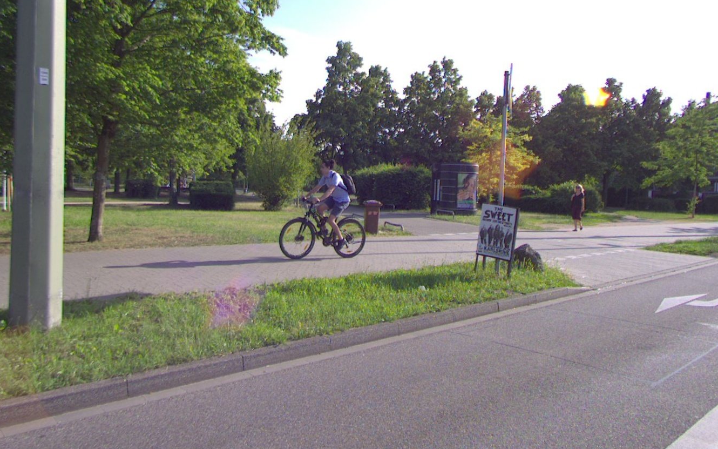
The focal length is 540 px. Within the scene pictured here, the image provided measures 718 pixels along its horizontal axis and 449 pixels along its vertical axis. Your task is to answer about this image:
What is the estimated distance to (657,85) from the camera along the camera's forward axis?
58.0 meters

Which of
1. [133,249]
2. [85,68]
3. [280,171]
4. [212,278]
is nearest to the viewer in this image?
[212,278]

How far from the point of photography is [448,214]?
24.8 meters

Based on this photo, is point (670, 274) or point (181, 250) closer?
point (181, 250)

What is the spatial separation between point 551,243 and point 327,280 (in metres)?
9.58

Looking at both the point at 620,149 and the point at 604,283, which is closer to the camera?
the point at 604,283

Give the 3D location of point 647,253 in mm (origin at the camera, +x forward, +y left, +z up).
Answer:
(14325, -7388, -696)

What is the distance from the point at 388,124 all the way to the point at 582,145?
780 inches

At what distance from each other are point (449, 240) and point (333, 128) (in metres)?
32.7

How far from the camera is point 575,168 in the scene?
55.0 metres

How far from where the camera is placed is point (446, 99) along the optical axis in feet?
160

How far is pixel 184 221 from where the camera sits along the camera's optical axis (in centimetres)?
1701

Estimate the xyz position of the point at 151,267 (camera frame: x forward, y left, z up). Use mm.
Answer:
(7965, 3143, -632)

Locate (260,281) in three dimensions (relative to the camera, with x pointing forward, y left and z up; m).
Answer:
(7.47, 1.38, -0.76)

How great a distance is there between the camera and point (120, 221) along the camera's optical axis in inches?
638

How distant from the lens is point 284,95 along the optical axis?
1321 centimetres

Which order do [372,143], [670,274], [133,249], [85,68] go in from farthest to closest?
[372,143], [670,274], [133,249], [85,68]

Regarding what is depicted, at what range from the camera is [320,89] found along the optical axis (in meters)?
47.6

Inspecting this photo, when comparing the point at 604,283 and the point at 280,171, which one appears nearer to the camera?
the point at 604,283

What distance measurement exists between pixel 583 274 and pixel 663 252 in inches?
225

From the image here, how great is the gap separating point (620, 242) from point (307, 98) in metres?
35.5

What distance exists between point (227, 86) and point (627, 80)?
185 ft

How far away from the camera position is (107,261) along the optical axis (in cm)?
816
